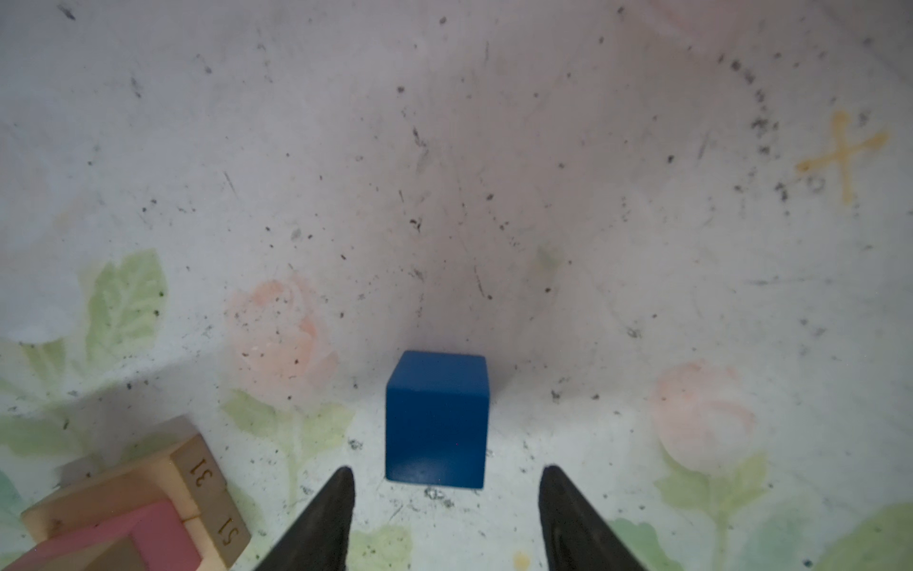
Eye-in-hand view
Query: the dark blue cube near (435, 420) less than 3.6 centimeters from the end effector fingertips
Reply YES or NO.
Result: YES.
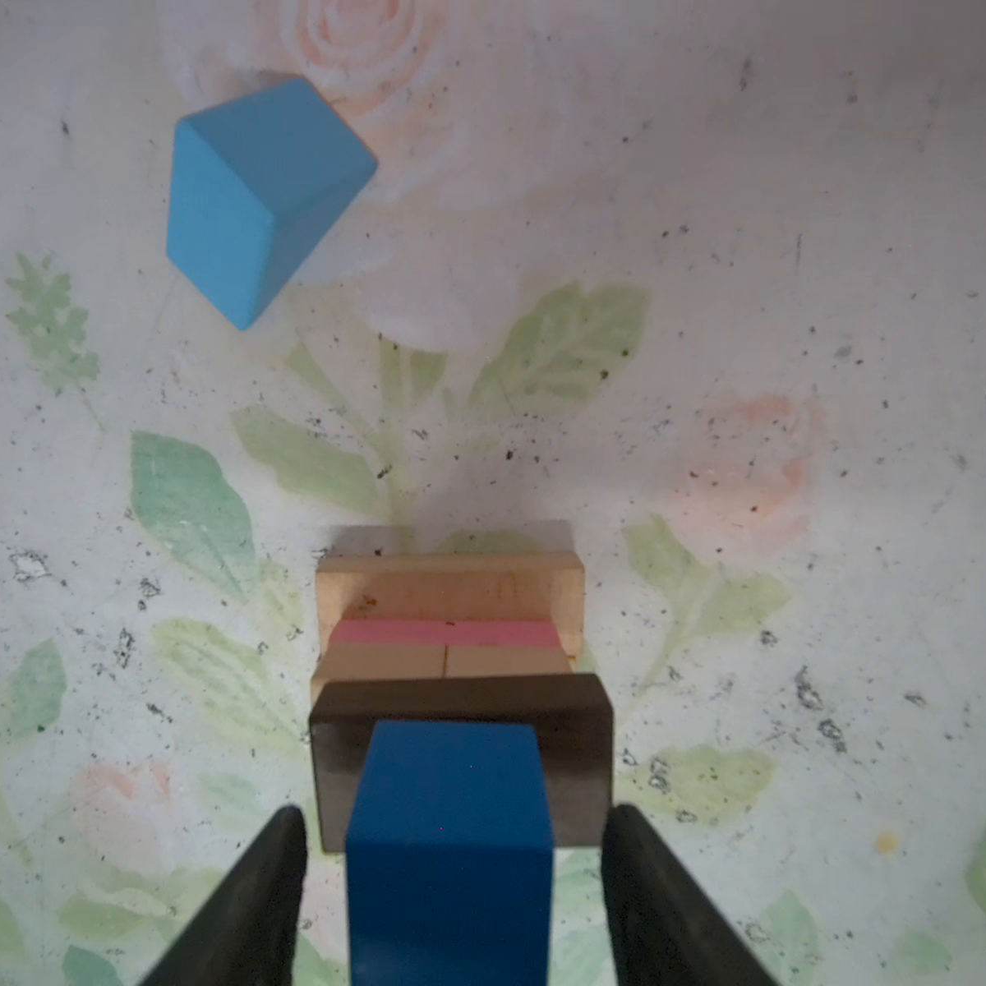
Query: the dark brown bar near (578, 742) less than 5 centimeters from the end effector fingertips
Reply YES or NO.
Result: YES.
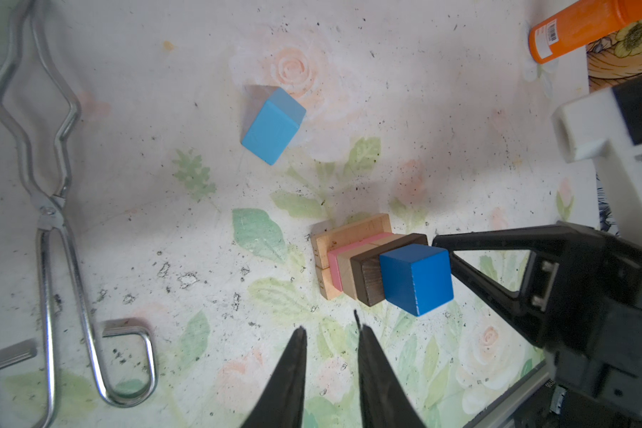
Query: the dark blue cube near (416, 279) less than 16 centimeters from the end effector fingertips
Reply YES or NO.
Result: YES.
